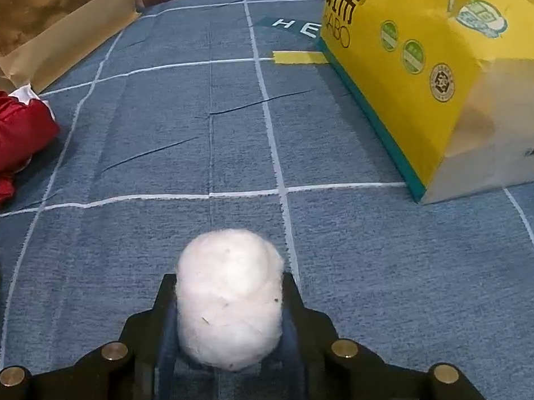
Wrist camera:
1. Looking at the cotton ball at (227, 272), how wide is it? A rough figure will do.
Around 3 cm
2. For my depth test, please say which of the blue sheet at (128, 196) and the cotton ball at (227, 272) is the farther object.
The blue sheet
